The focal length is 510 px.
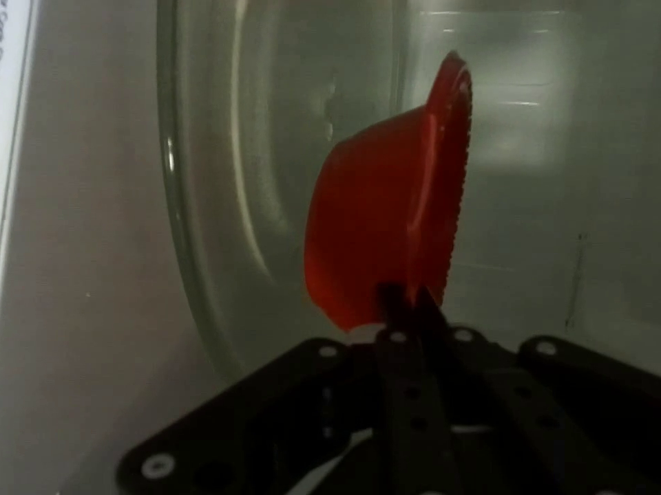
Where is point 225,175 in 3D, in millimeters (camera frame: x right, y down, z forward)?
(-44, -30, 209)

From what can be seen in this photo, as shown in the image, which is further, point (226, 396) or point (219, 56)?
point (219, 56)

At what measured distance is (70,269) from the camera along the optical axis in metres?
0.153

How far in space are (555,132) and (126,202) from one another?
445 millimetres

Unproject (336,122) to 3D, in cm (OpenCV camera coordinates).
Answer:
(0.4, -8.3, 33.2)

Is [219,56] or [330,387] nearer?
[330,387]

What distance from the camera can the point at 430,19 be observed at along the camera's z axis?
0.519 meters

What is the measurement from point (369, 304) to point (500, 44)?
43.8cm

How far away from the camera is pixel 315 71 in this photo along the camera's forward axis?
0.960ft

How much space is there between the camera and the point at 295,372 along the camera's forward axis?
0.359ft

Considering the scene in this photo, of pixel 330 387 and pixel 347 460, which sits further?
pixel 330 387

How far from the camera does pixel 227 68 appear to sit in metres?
0.198

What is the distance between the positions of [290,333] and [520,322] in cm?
29.2

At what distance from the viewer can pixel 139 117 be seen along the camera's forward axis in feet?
0.553

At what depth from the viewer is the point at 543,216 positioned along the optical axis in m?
0.495

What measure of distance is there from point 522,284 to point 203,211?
1.271 ft

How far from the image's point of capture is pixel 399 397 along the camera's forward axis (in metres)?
0.096

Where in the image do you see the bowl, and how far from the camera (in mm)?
(363, 220), 175 mm
